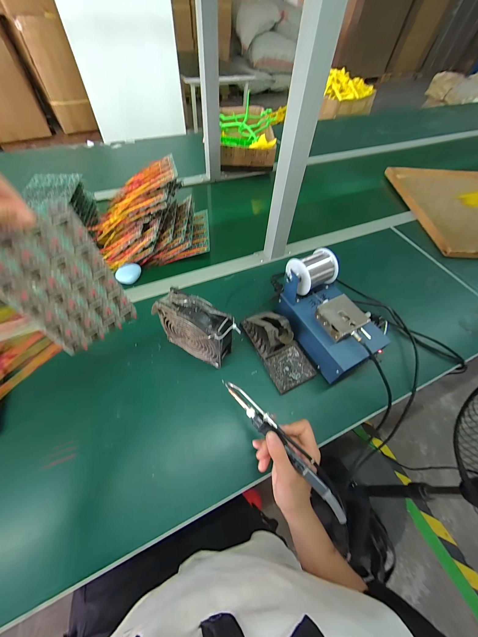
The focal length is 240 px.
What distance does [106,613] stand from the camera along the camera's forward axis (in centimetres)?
33.3

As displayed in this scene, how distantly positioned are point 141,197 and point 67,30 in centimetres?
218.3

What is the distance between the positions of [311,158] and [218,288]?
2.923 feet

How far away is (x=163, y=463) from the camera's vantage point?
0.379 meters

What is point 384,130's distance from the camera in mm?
1367

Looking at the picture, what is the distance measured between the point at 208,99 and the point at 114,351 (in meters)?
0.736

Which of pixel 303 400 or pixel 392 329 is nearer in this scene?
pixel 303 400

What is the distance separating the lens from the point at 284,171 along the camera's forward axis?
441 millimetres

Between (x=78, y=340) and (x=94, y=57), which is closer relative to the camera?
(x=78, y=340)

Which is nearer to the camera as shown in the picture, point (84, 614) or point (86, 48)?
point (84, 614)

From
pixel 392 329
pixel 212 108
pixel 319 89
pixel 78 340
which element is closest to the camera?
pixel 78 340

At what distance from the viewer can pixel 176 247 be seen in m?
0.558

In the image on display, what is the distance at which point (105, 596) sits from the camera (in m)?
0.341

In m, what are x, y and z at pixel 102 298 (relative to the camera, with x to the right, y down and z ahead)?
(-0.180, -0.026, 0.310)

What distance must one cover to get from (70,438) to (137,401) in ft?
0.346

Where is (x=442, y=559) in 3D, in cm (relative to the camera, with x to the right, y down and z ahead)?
(74.9, 88.8, 86.5)

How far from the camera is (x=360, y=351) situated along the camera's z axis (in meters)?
0.387

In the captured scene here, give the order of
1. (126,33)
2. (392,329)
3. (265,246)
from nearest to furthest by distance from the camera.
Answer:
(392,329) < (265,246) < (126,33)

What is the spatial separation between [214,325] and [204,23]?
0.728 m

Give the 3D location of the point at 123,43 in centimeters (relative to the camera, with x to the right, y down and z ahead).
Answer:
(-80.6, -191.9, 164.1)

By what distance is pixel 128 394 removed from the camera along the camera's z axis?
0.401 m

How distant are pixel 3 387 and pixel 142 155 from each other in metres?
1.109

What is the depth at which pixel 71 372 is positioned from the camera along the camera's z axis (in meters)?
0.393
